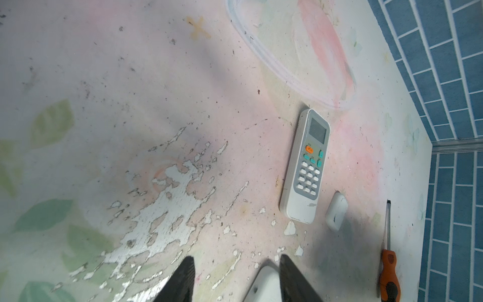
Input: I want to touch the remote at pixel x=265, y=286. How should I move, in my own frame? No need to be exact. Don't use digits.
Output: four centimetres right / eleven centimetres down / five centimetres forward
